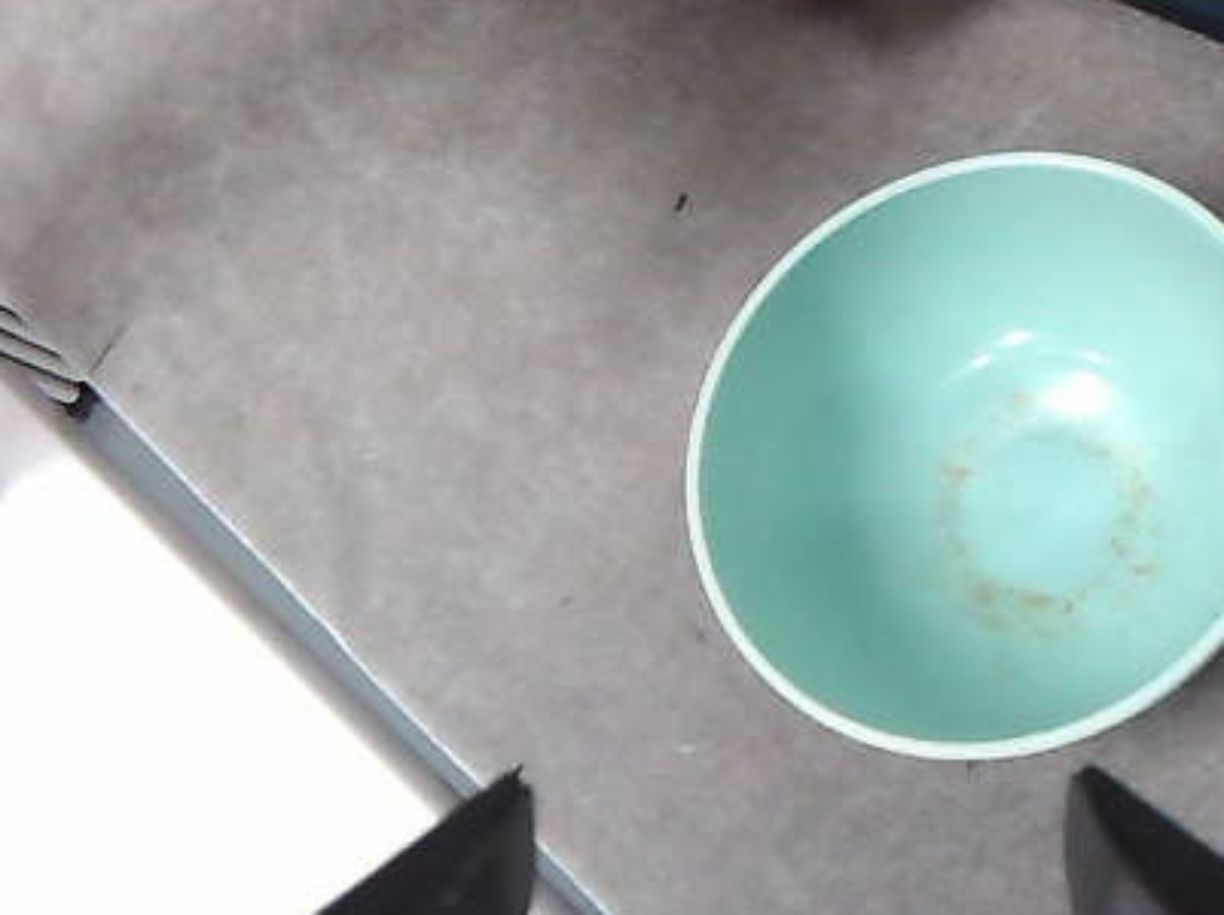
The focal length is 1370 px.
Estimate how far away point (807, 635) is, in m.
0.279
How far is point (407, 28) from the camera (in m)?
0.439
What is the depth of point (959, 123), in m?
0.346
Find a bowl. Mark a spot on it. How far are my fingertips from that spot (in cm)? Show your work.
Where the fingertips would meet: pixel (805, 817), depth: about 12.3 cm
Bowl: pixel (996, 443), depth: about 31.6 cm
Forward = object depth - fingertip depth = 31.6 - 12.3 = 19.3 cm
Right of the fingertips: about 4.6 cm
Down from the fingertips: about -4.0 cm
Distance = sqrt(forward^2 + right^2 + down^2) = sqrt(19.3^2 + 4.6^2 + (-4.0)^2) = 20.2 cm
